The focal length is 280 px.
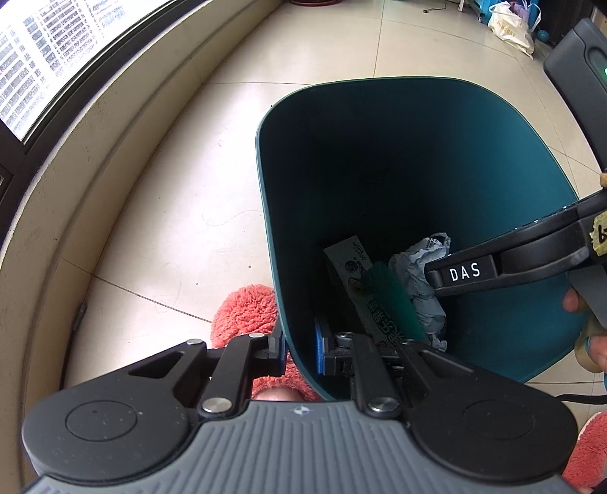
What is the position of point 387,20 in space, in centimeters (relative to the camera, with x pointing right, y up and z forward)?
(30.4, 86.3, 75.4)

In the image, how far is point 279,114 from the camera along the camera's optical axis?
0.579 ft

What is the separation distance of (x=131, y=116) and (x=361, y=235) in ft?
1.710

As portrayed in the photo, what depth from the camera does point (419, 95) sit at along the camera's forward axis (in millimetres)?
193

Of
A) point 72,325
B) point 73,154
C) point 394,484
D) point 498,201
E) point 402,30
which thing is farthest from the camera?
point 402,30

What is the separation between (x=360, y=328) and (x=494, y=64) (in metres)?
0.964

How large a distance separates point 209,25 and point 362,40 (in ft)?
1.510

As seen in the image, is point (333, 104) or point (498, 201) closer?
point (333, 104)

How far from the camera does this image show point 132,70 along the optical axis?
420 millimetres

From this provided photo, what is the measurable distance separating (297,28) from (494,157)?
2.918 feet

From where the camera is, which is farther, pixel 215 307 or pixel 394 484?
pixel 215 307

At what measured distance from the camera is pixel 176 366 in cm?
7.3

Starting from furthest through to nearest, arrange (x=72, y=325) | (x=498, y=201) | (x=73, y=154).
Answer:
(x=72, y=325) → (x=73, y=154) → (x=498, y=201)

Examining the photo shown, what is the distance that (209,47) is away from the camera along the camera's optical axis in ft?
2.016

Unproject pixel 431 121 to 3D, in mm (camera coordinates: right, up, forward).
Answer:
(112, 119, 217)

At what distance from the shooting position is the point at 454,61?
630mm

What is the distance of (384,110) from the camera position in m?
0.206

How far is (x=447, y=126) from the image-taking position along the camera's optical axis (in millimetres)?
218

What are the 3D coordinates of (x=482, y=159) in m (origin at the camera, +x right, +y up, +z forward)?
(0.167, 0.090, 0.220)

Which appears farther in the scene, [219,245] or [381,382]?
[219,245]

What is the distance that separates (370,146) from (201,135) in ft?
1.521

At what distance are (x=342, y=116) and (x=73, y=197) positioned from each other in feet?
1.592

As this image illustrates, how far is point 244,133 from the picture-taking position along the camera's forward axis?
551mm
